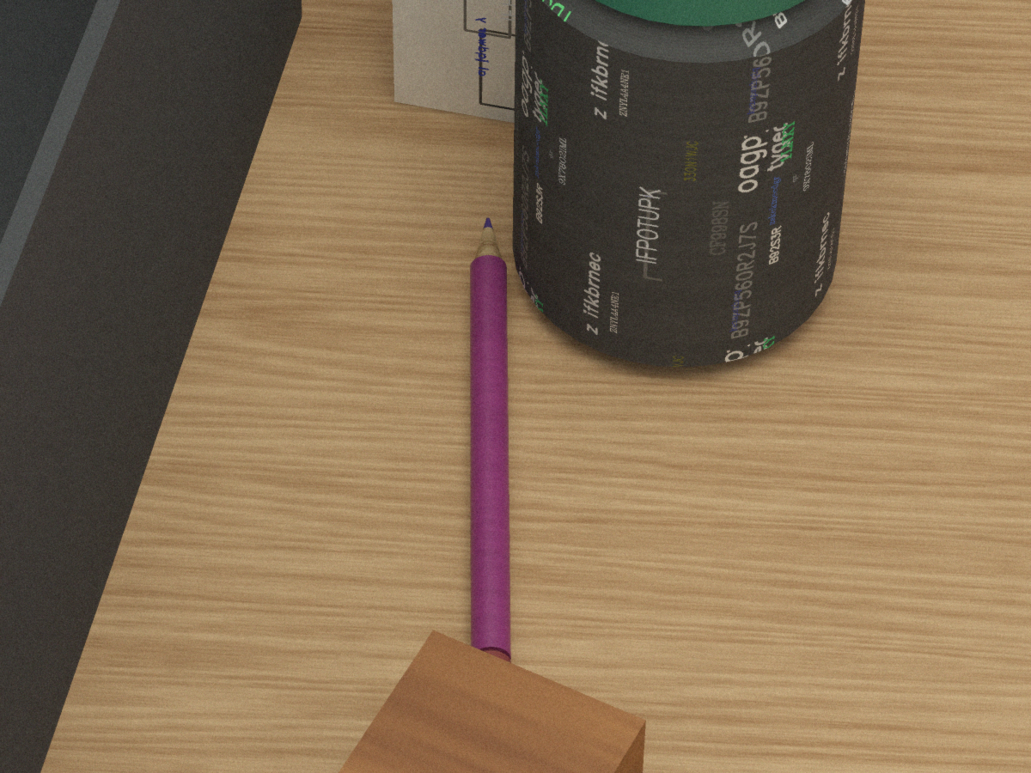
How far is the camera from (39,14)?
848 mm

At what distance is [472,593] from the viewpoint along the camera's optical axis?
2.427 feet

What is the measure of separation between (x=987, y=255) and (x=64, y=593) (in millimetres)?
220

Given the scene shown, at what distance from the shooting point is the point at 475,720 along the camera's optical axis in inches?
26.54

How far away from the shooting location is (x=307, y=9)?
854 millimetres

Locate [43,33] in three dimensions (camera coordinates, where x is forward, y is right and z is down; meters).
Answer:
(0.844, -0.106, -0.079)

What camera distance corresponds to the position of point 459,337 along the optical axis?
2.595 feet

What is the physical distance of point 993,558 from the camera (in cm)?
75.4

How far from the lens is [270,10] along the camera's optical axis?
817mm

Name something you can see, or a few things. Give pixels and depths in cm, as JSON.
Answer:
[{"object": "pen", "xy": [489, 451], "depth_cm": 76.1}]

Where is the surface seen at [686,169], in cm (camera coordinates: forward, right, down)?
(73.3, 3.3, -4.2)

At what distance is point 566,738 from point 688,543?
9.3 cm

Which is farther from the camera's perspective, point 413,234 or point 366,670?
point 413,234

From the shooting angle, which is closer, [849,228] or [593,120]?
[593,120]

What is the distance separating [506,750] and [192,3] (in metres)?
0.170

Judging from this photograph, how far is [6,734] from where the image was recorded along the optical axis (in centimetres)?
68.7

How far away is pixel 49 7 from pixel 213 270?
0.088 meters

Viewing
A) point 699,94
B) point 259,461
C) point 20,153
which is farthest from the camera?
point 20,153
